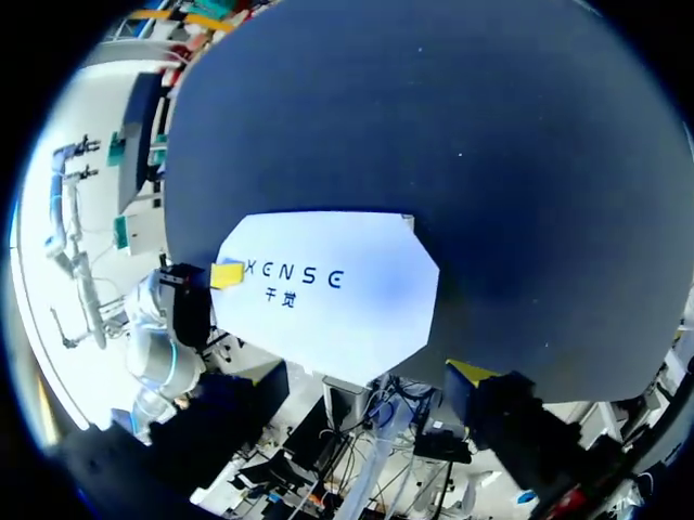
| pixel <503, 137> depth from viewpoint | 157 mm |
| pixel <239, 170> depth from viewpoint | 293 mm |
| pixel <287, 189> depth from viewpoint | 268 mm |
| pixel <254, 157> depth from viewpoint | 275 mm |
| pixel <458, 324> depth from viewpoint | 234 mm |
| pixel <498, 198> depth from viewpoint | 180 mm |
